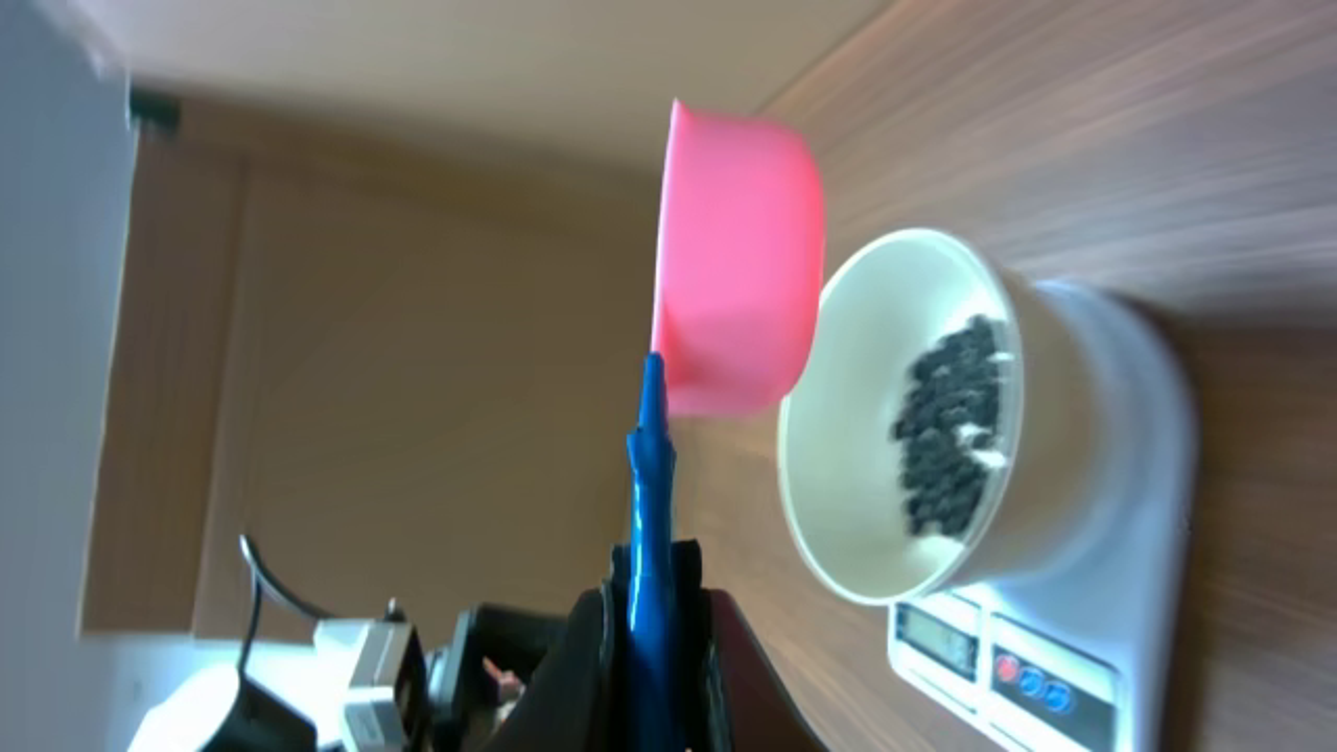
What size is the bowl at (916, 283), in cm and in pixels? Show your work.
Physical size ~ 15.2 cm
Opposite edges: (895, 232), (965, 584)
Apparent size = sqrt((965 - 895)**2 + (584 - 232)**2) = 359 px
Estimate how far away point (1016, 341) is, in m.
0.24
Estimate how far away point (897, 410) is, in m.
0.38
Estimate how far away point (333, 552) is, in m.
0.94
